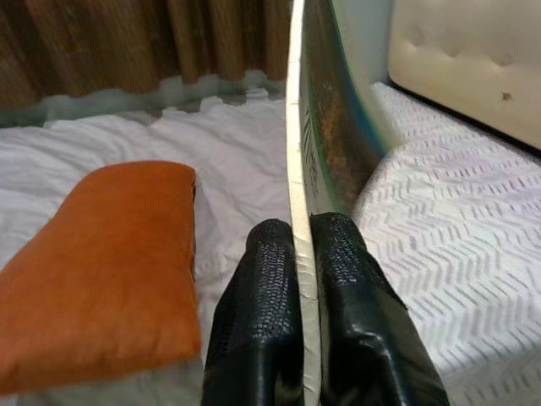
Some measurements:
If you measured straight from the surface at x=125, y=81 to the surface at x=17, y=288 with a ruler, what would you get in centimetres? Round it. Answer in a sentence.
The vector from the surface at x=125, y=81 to the surface at x=17, y=288 has a length of 75 centimeters.

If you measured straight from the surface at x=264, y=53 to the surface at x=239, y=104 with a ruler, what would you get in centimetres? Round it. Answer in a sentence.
The vector from the surface at x=264, y=53 to the surface at x=239, y=104 has a length of 17 centimeters.

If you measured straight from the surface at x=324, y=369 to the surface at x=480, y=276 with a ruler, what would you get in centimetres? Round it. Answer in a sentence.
The vector from the surface at x=324, y=369 to the surface at x=480, y=276 has a length of 51 centimeters.

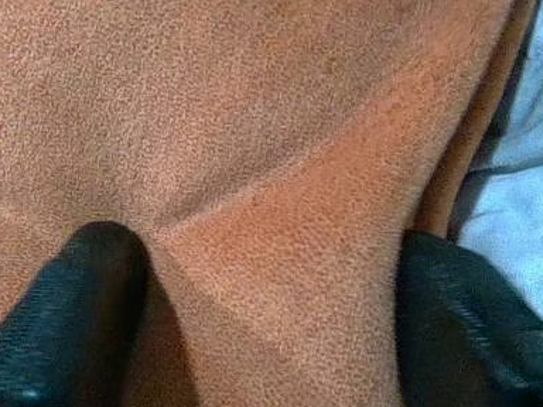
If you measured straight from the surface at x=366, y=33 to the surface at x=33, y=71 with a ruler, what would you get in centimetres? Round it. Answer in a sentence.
The vector from the surface at x=366, y=33 to the surface at x=33, y=71 has a length of 6 centimeters.

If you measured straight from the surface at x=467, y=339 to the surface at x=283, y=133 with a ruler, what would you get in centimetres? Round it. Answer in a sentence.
The vector from the surface at x=467, y=339 to the surface at x=283, y=133 has a length of 4 centimeters.

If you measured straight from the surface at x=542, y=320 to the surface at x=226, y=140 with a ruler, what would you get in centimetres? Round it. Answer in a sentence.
The vector from the surface at x=542, y=320 to the surface at x=226, y=140 has a length of 5 centimeters.

